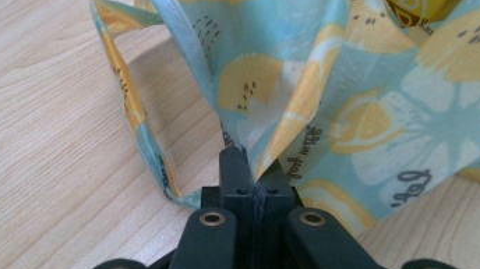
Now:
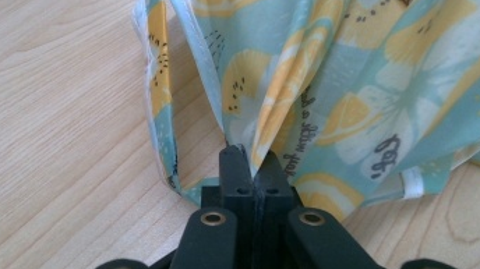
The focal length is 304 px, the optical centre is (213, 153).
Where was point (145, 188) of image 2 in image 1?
[147, 216]
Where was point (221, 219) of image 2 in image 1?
on the gripper
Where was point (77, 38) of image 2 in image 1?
[77, 55]
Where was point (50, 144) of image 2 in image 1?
[51, 167]
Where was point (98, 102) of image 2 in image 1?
[99, 124]
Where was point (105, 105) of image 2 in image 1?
[106, 127]
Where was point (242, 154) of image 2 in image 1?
on the gripper
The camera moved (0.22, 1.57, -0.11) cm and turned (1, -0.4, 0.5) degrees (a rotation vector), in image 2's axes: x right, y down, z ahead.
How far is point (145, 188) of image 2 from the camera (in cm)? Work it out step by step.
Match in image 1: (147, 216)
Lens distortion: small
Without the rotation = (147, 216) rotated by (-1, 0.4, -0.5) degrees = (150, 222)
Disparity in y = 222 - 188 = 34 px
Pixels from centre = 222 - 153 = 69 px
Depth = (focal length · move down - pixels from centre · move ahead) / disparity = (304 · 1.57 - 69 · (-0.11)) / 34 = (477.28 - (-7.59)) / 34 = 484.87 / 34 = 14.3 cm
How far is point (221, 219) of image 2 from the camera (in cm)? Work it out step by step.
Match in image 1: it moves with the camera, so can't triangulate
Depth ≈ 7.2 cm
